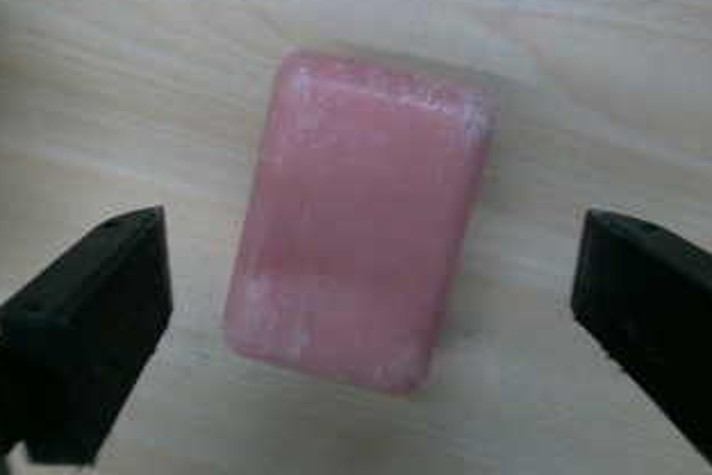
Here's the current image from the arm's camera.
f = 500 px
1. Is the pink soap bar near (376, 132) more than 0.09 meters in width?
No
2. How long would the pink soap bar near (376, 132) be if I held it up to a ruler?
It's 7.3 centimeters long.
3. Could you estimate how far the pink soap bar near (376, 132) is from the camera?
That's 11.2 centimeters.
